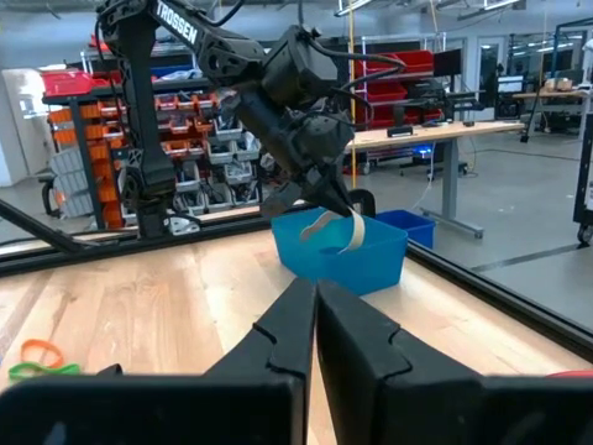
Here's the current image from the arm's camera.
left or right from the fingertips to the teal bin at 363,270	Right
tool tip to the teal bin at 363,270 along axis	13 inches
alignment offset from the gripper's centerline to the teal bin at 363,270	Right: 4 inches and down: 7 inches
